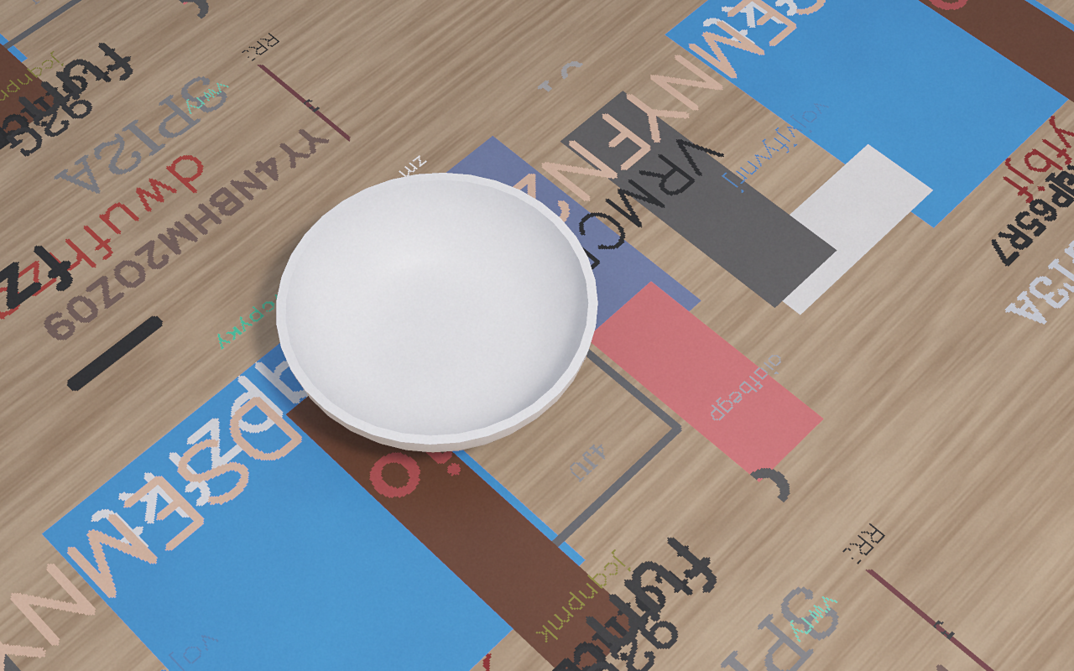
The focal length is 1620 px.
**The bowl at (437, 311) and the surface at (521, 215): distance?
A. 12 mm B. 18 mm C. 43 mm D. 28 mm**
C. 43 mm

**Where along the depth axis is the bowl at (437, 311), counting from the camera?
A. 548 mm B. 292 mm**
A. 548 mm

**Distance from the surface at (658, 374) to the surface at (443, 434)?
A. 16 mm B. 166 mm C. 35 mm D. 76 mm**
D. 76 mm

**Compute the depth of the surface at (658, 374) in camera coordinates.
A. 248 mm B. 540 mm C. 1176 mm D. 2563 mm**
B. 540 mm

**How far from the camera would you say the surface at (443, 434) is?
A. 950 mm B. 282 mm C. 1745 mm D. 517 mm**
D. 517 mm

**What's the distance to the surface at (696, 324) from the camera position?
A. 263 mm B. 550 mm**
B. 550 mm

**What's the camera depth reading for the surface at (543, 242)?
A. 1827 mm B. 995 mm C. 542 mm D. 296 mm**
C. 542 mm

